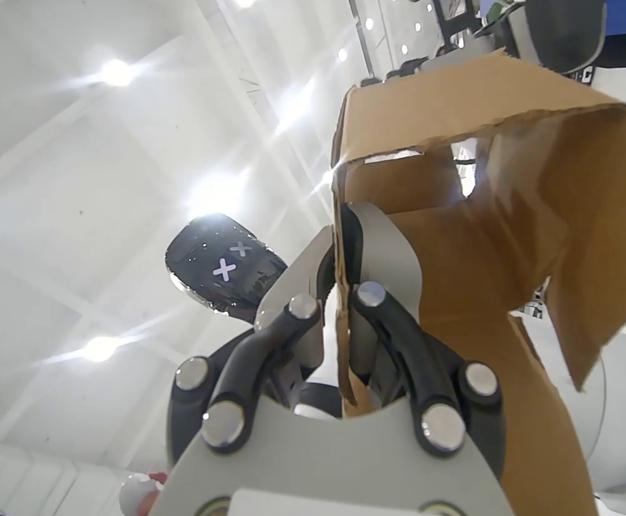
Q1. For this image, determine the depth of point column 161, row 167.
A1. ~3446 mm

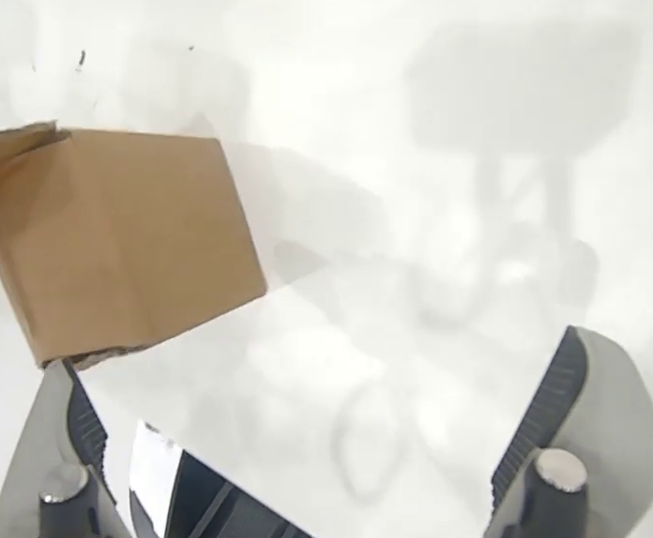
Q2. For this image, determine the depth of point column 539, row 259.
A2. ~175 mm

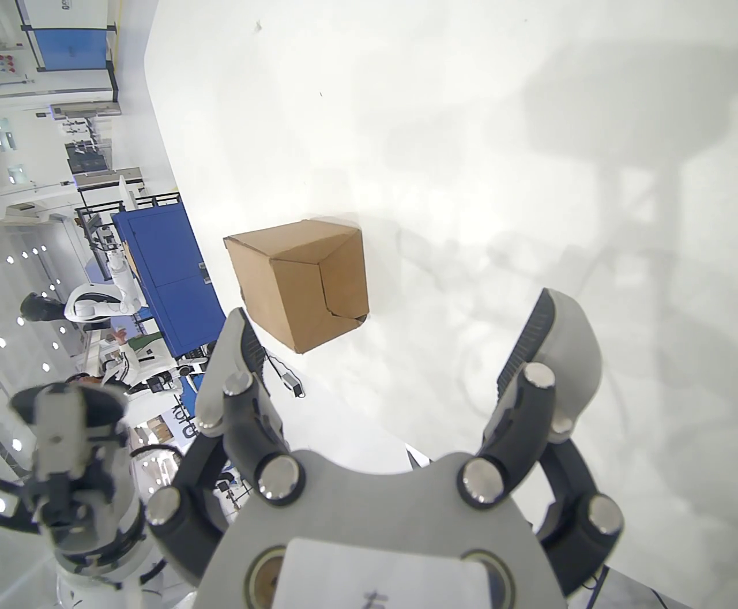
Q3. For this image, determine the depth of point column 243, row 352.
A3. ~94 mm

